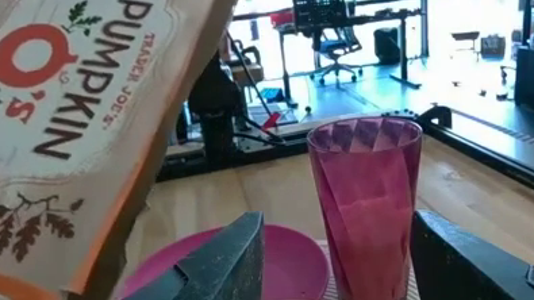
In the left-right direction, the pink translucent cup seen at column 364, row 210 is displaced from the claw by 3.3cm right.
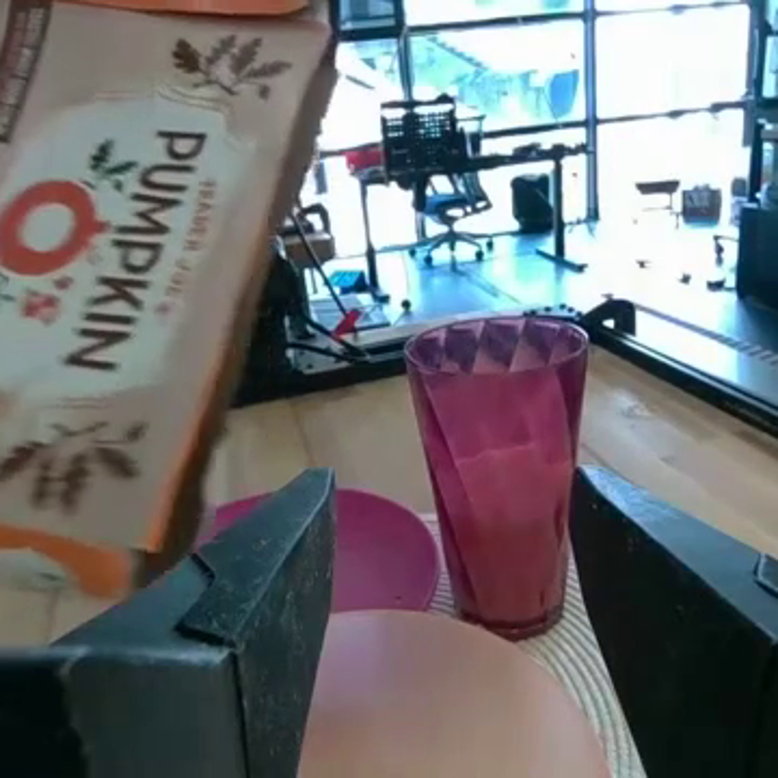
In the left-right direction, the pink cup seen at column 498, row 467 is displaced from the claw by 3.4cm right.
